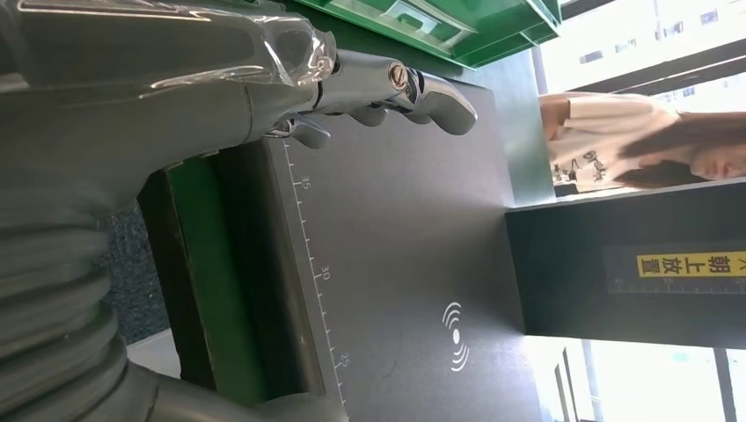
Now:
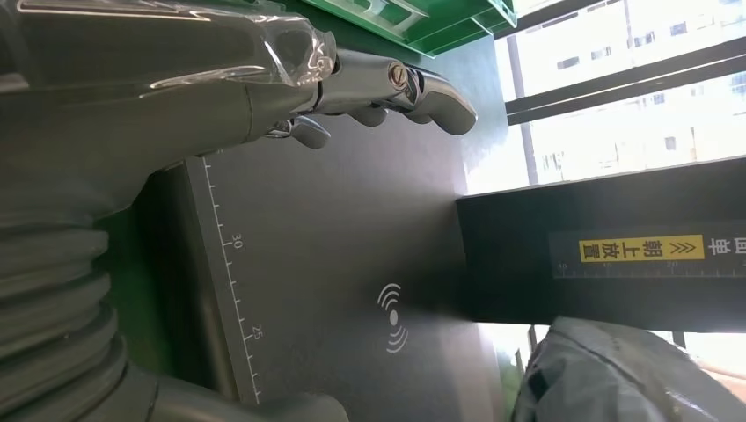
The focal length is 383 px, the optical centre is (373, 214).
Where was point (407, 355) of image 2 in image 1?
[468, 373]
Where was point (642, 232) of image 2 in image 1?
[707, 247]
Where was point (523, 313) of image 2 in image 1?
[579, 328]
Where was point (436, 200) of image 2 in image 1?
[488, 214]
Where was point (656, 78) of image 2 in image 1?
[689, 72]
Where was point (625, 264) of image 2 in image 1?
[689, 279]
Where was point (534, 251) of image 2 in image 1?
[588, 264]
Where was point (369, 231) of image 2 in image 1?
[431, 252]
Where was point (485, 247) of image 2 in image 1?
[535, 260]
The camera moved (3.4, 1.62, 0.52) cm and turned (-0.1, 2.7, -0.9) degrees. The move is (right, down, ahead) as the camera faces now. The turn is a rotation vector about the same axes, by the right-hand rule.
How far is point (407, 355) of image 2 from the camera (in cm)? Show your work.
In image 1: (468, 373)
Lens distortion: small
With the camera's turn undone = (468, 373) rotated by (0.1, -2.7, 0.9) degrees = (447, 372)
Shift in x = 447 - 407 = 40 px
Pixels from centre = 447 - 373 = 74 px
Depth = (focal length × move right - pixels from centre × move ahead) / shift = (383 × 3.4 - 74 × 0.52) / 40 = (1302.2 - 38.48) / 40 = 1263.72 / 40 = 31.6 cm
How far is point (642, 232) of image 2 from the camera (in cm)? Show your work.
In image 1: (707, 247)
Lens distortion: small
With the camera's turn undone = (707, 247) rotated by (0.1, -2.7, 0.9) degrees = (676, 250)
Shift in x = 676 - 642 = 34 px
Pixels from centre = 676 - 373 = 303 px
Depth = (focal length × move right - pixels from centre × move ahead) / shift = (383 × 3.4 - 303 × 0.52) / 34 = (1302.2 - 157.56) / 34 = 1144.64 / 34 = 33.7 cm
